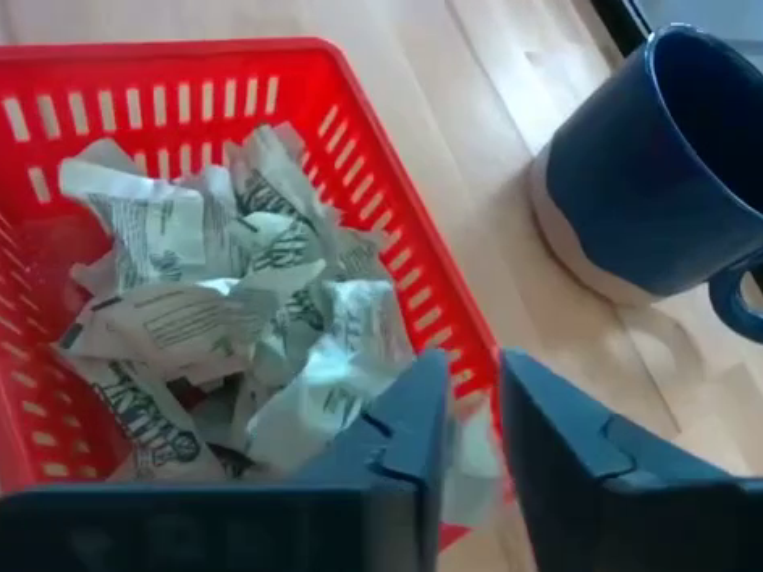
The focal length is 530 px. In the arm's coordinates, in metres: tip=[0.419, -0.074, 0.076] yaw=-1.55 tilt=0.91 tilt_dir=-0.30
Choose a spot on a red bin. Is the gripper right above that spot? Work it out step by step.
Red bin: pixel (390, 210)
Where the gripper would land: (367, 450)
Gap right in the image: about -0.012 m (measured parallel to the ground, though from here the point appears right of the landing spot)
Gap up in the image: about 0.065 m
Image right, in the arm's axes = (cos(yaw), sin(yaw)) = (cos(-1.55), sin(-1.55)) = (0.021, -1.000)
Image up, in the arm's axes = (-sin(yaw), cos(yaw)) = (1.000, 0.021)
Move = gap right * image right + gap up * image up = -0.012 * (0.021, -1.000) + 0.065 * (1.000, 0.021) = (0.065, 0.013) m
Target = tip + move = (0.419, -0.074) + (0.065, 0.013) = (0.484, -0.061) m
Distance to move = sqrt(0.065^2 + 0.013^2) = 0.066 m
Lined up (within 0.02 m)? 0.066 >= 0.02, so no
